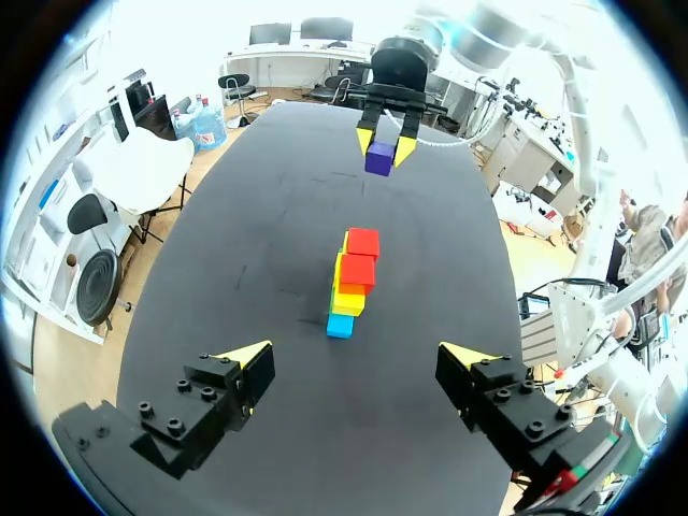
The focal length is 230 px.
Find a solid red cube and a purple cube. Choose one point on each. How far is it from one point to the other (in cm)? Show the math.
Solid red cube: at (363, 242), depth ≈ 23.0 cm
Purple cube: at (381, 153), depth ≈ 23.6 cm
Gap in the image plane ≈ 10.7 cm
Depth gap = 23.6 - 23.0 = 0.6 cm
Straight-line distance = sqrt(gap in the image plane^2 + depth gap^2) = sqrt(10.7^2 + 0.6^2) = 10.7 cm
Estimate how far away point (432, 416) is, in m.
0.25
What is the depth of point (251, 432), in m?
0.21
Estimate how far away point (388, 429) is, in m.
0.24
